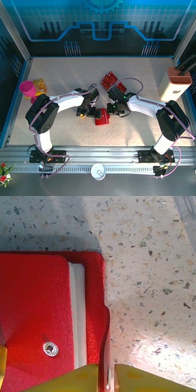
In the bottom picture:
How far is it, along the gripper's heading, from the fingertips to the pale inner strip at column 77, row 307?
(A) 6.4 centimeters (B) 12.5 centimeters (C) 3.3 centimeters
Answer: (C) 3.3 centimeters
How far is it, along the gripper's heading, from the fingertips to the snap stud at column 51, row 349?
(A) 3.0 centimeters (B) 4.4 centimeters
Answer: (A) 3.0 centimeters
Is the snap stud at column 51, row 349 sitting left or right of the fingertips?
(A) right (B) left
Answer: (B) left
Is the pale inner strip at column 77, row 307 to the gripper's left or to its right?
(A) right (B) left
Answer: (B) left
